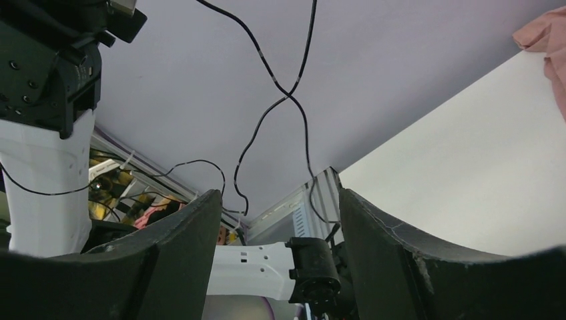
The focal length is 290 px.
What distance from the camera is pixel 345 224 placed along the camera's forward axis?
0.134 m

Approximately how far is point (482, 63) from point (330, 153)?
0.352 m

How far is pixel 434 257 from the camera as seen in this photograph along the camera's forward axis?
6.0 cm

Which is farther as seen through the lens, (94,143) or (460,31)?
(94,143)

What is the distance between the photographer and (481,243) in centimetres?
38.4

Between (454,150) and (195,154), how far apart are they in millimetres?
518

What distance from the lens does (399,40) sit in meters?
0.533

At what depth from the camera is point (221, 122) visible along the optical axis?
2.010 feet

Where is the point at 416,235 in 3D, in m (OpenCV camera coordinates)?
(0.040, 0.022, 0.084)

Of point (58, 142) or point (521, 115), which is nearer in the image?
point (58, 142)

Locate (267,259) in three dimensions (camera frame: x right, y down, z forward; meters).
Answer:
(-0.018, 0.130, 0.381)

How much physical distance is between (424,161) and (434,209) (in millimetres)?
101

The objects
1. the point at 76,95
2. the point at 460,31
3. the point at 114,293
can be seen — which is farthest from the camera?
the point at 460,31

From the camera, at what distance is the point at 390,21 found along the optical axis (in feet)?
1.683

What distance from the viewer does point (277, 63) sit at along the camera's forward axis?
544mm

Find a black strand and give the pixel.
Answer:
(288, 95)

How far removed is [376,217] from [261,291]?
316 millimetres

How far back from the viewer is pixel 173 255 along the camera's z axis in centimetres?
8.4
